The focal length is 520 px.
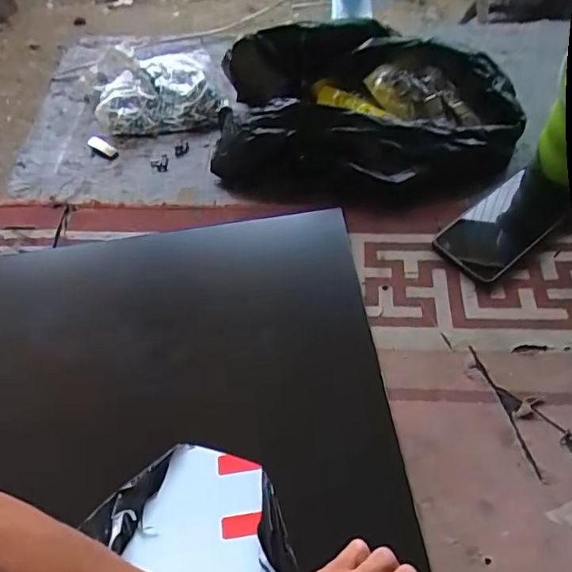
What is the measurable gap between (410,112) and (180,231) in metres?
0.315

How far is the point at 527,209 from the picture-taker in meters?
0.668

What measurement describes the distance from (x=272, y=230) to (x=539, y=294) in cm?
29.3

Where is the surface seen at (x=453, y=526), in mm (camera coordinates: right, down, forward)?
(136, 195, 422)

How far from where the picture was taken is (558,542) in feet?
1.348

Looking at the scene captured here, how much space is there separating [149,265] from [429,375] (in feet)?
1.107

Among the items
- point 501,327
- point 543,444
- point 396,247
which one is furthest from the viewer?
point 396,247

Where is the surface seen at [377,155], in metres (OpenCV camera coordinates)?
(0.107, -0.152, 0.606)

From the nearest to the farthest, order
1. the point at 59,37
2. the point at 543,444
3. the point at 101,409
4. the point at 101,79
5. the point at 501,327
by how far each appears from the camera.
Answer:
1. the point at 543,444
2. the point at 501,327
3. the point at 101,409
4. the point at 101,79
5. the point at 59,37

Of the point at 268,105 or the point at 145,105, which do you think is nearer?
the point at 268,105

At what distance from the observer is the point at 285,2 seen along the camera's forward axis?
86.63 inches

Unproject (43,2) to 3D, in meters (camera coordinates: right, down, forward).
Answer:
(-1.127, -1.314, 2.410)

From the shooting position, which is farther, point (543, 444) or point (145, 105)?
point (145, 105)

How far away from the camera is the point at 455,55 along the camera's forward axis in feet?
2.020

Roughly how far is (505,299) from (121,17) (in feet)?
7.812

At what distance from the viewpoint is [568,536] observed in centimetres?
41.2

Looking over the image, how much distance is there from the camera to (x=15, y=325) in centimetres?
61.9

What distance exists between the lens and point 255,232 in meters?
0.601

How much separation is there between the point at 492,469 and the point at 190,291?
0.376 metres

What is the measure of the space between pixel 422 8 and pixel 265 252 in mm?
2050

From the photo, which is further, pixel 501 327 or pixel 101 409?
pixel 101 409

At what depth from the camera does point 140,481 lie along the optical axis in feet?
1.479

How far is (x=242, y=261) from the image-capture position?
2.012 ft
